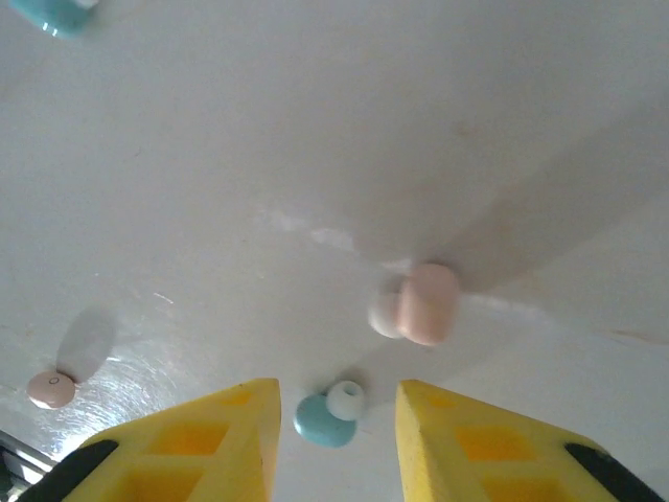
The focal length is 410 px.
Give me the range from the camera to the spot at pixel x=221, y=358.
0.155 meters
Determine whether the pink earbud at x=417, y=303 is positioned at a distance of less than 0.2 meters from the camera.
Yes
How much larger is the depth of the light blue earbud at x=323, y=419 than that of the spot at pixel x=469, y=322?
0.024 meters
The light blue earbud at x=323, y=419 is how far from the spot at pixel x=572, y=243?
0.092 meters
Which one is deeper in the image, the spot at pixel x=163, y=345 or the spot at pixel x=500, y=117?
The spot at pixel x=163, y=345
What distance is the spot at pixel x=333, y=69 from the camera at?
0.096 meters
